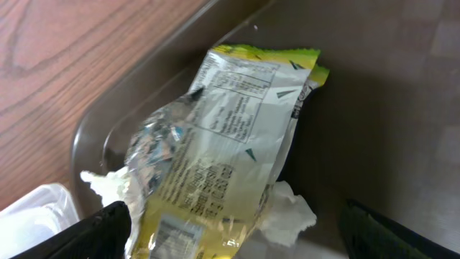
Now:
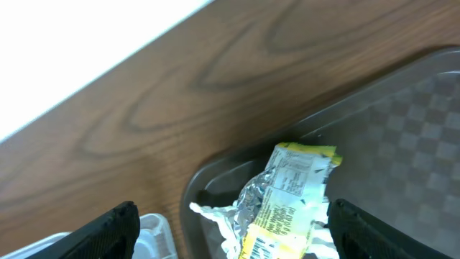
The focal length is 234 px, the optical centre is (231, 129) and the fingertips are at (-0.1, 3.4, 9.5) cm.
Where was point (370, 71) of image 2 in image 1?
out of view
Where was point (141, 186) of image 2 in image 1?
[40, 148]
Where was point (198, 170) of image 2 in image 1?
[85, 114]
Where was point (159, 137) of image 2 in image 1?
[48, 78]
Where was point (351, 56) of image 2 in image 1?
out of view
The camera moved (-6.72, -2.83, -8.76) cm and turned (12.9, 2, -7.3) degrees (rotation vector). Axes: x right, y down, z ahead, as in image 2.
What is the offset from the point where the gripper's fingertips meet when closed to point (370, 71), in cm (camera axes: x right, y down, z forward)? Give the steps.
Match in image 1: out of view, so can't triangulate
Depth ~ 21.4 cm
Right of the camera = (x - centre x) * depth / focal length = (370 - 231) * 21.4 / 234 = 12.7 cm
Down from the camera = (y - centre y) * depth / focal length = (71 - 129) * 21.4 / 234 = -5.3 cm
From the fingertips = (right, down, depth) - fingertips = (12.7, -5.3, 21.4) - (-0.1, 3.4, 9.5) = (12.8, -8.7, 11.9) cm
Would closing now pinch that exact spot? no
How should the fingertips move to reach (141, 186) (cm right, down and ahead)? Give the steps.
Match in image 1: (40, 148)
Lens distortion: small
Without the rotation = (40, 148) rotated by (-12.9, -2, 7.3) degrees = (15, 177)
Disparity in x = 15 - 141 = -126 px
Pixels from centre = 15 - 231 = -216 px
Depth = (focal length * move right - pixels from centre * move ahead) / disparity = (234 * (-6.72) - (-216) * (-8.76)) / (-126) = (-1572.48 - 1892.16) / (-126) = -3464.64 / (-126) = 27.5 cm
Right of the camera = (x - centre x) * depth / focal length = (141 - 231) * 27.5 / 234 = -10.6 cm
Down from the camera = (y - centre y) * depth / focal length = (186 - 129) * 27.5 / 234 = 6.7 cm
From the fingertips = (right, down, depth) - fingertips = (-10.6, 6.7, 27.5) - (-0.1, 3.4, 9.5) = (-10.5, 3.3, 18.0) cm
Would closing now pinch that exact spot? no
